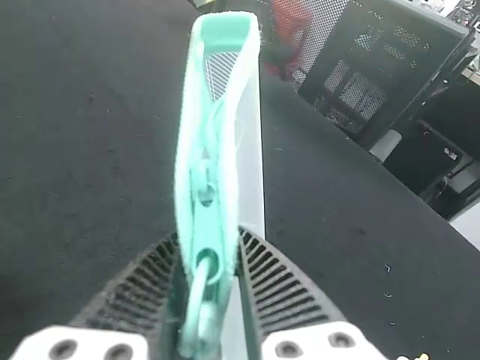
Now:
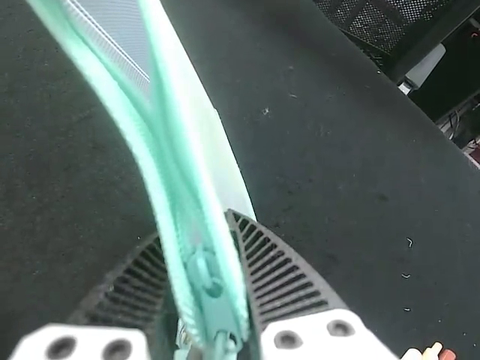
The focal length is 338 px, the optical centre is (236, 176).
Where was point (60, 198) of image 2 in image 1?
[85, 208]
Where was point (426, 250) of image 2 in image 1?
[403, 274]
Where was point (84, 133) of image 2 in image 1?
[108, 160]
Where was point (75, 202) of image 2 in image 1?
[98, 213]
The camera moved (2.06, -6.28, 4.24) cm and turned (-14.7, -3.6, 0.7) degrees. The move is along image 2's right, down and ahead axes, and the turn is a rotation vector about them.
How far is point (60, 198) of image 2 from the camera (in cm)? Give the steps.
Match in image 1: (85, 208)
Lens distortion: small
Corrected for the turn = (85, 208) rotated by (14.7, 3.6, -0.7) degrees = (109, 123)
Disparity in y = 123 − 198 = -75 px
Pixels from centre = 123 − 176 = -53 px
Depth = (focal length × move down − pixels from centre × move ahead) ÷ disparity = (338 × (-6.28) − (-53) × 4.24) ÷ (-75) = (-2122.64 − (-224.72)) ÷ (-75) = -1897.92 ÷ (-75) = 25.3 cm
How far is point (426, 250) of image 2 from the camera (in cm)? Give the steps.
Match in image 1: (403, 274)
Lens distortion: small
Corrected for the turn = (403, 274) rotated by (14.7, 3.6, -0.7) degrees = (424, 184)
Disparity in y = 184 − 250 = -66 px
Pixels from centre = 184 − 176 = 8 px
Depth = (focal length × move down − pixels from centre × move ahead) ÷ disparity = (338 × (-6.28) − 8 × 4.24) ÷ (-66) = (-2122.64 − 33.92) ÷ (-66) = -2156.56 ÷ (-66) = 32.7 cm
